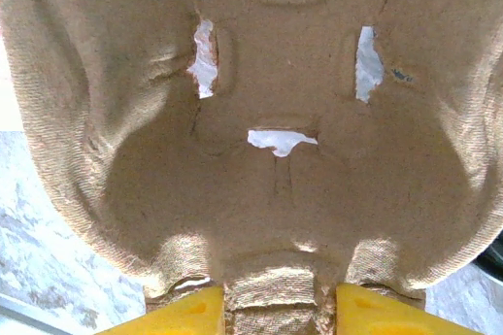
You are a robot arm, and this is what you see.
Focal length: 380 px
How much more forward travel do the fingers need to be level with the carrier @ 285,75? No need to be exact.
30mm.
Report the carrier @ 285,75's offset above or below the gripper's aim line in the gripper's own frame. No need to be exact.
50mm up.
